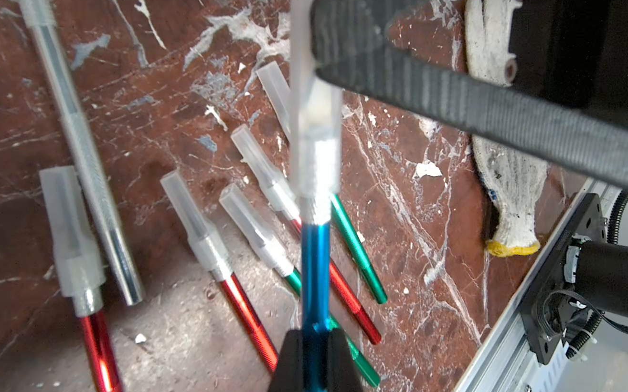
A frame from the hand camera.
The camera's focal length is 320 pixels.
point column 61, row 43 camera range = 104 mm.
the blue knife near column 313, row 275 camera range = 84 mm.
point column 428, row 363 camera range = 235 mm.
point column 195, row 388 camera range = 145 mm.
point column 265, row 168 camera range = 146 mm.
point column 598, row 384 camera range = 429 mm.
